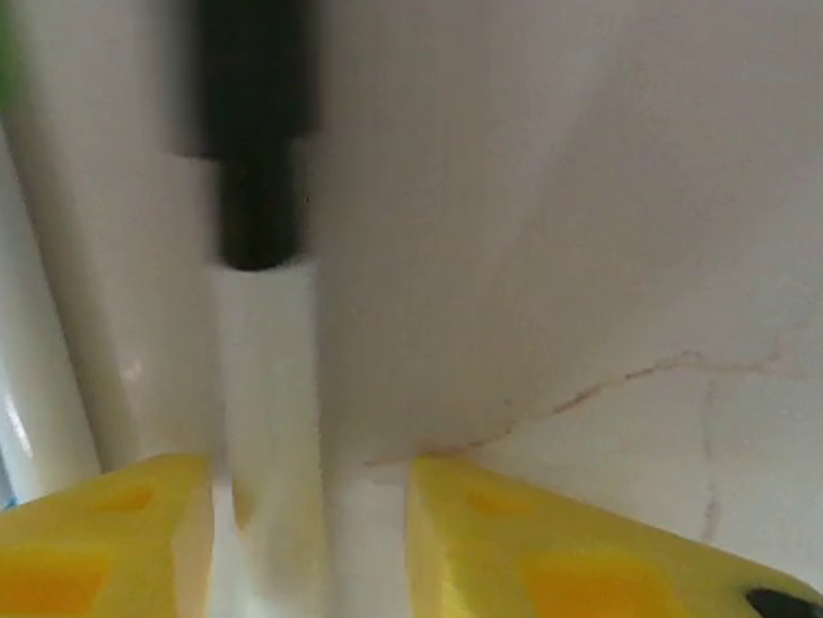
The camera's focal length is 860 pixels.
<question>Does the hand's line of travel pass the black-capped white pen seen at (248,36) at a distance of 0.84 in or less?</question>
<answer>Nope.</answer>
